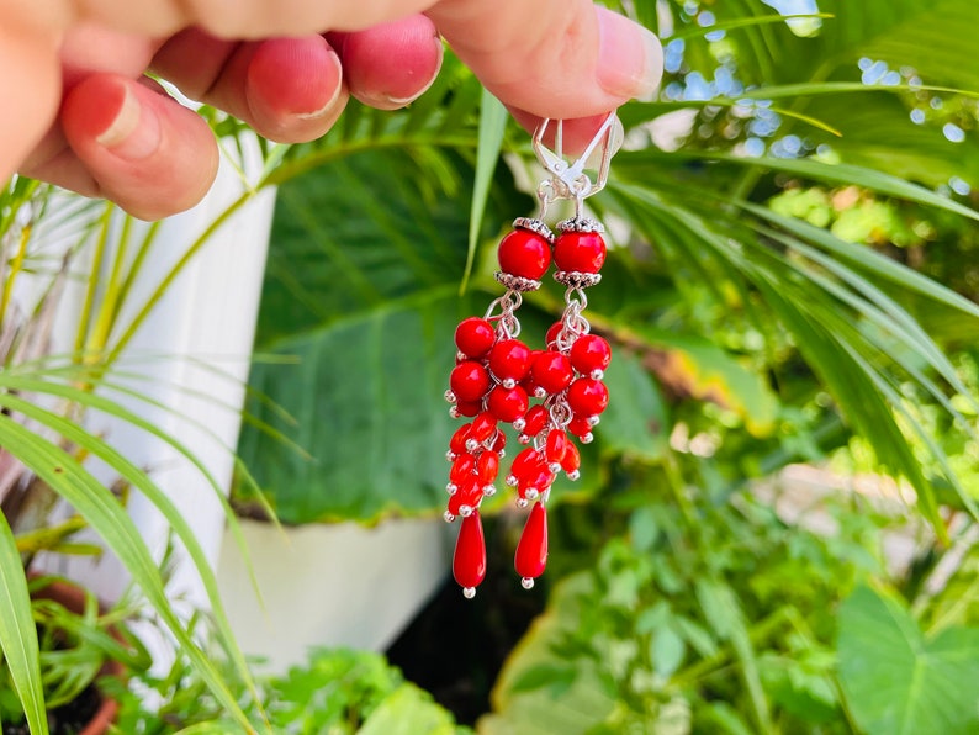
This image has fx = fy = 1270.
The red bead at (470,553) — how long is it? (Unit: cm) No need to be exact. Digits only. 1
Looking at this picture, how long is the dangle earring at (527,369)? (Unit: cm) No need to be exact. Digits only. 8
